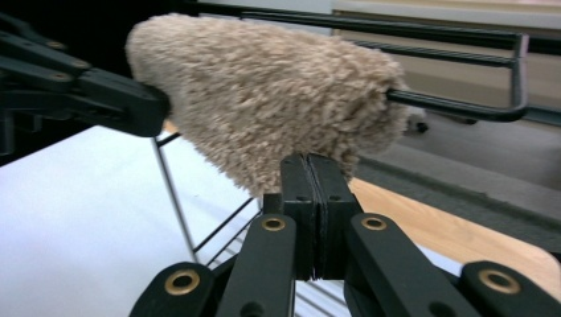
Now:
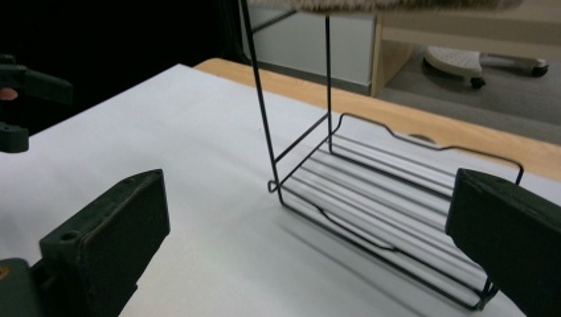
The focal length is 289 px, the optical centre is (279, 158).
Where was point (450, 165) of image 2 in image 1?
hidden
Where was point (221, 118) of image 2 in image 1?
[158, 179]
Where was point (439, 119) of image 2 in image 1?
[370, 187]
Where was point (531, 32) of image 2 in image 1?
[460, 90]
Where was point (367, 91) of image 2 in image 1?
hidden
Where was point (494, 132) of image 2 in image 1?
[416, 204]
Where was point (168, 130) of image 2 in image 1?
[100, 191]
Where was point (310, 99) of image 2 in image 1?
hidden
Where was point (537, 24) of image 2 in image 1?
[465, 84]
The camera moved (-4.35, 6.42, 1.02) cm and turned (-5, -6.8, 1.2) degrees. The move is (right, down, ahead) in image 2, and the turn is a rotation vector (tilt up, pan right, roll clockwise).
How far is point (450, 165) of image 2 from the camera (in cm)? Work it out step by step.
Same point in image 1: hidden, so can't triangulate
Depth by eye ≈ 34.2 cm
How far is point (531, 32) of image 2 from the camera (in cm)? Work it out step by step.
Same point in image 1: (460, 90)
Lens distortion: small
With the camera's turn undone = (460, 90) rotated by (5, 6.8, -1.2) degrees = (516, 51)
Disparity in y = 51 − 32 = 19 px
Pixels from centre = 51 − 158 = -107 px
Depth = (focal length × move down − pixels from centre × move ahead) / disparity = (289 × 6.42 − (-107) × 1.02) / 19 = (1855.38 − (-109.14)) / 19 = 1964.52 / 19 = 103.4 cm
